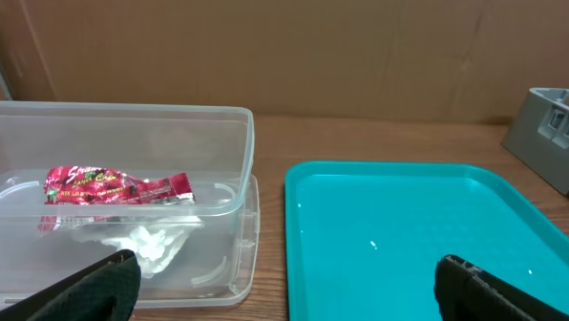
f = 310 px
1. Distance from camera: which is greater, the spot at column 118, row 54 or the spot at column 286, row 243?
The spot at column 118, row 54 is farther.
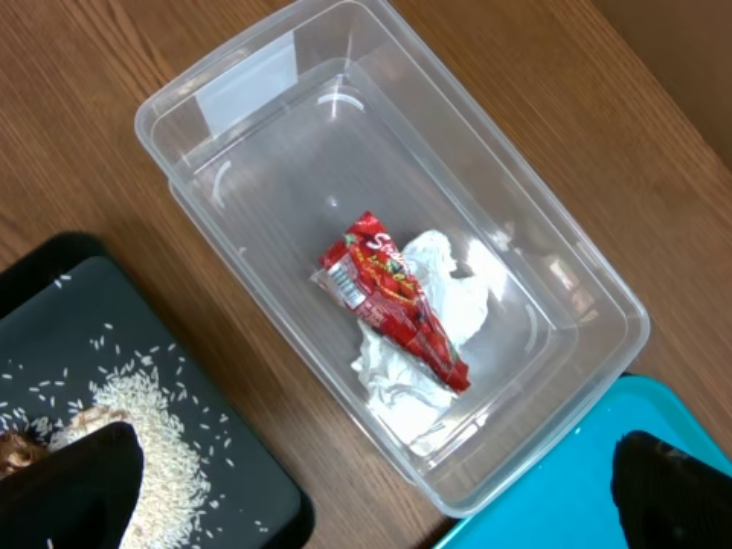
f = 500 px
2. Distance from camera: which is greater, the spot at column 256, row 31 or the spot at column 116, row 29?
The spot at column 116, row 29 is farther.
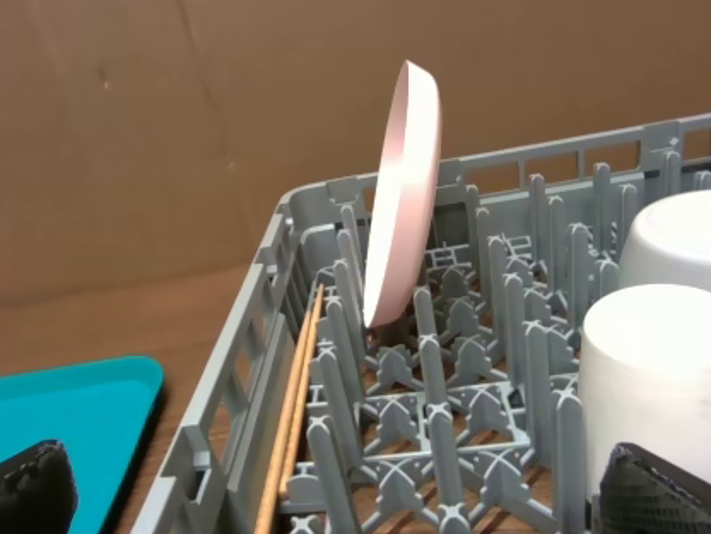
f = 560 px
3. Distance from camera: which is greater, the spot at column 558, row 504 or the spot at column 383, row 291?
The spot at column 383, row 291 is farther.
